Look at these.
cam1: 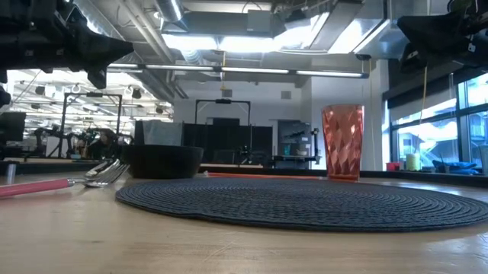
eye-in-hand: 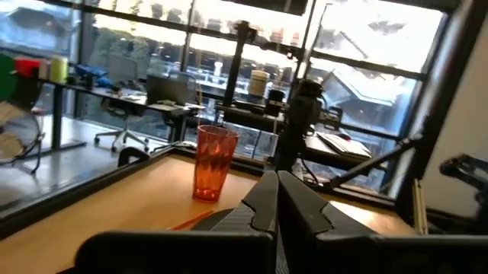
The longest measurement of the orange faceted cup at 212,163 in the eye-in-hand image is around 17.3 centimetres.
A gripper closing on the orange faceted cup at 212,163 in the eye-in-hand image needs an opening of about 7.5 centimetres.
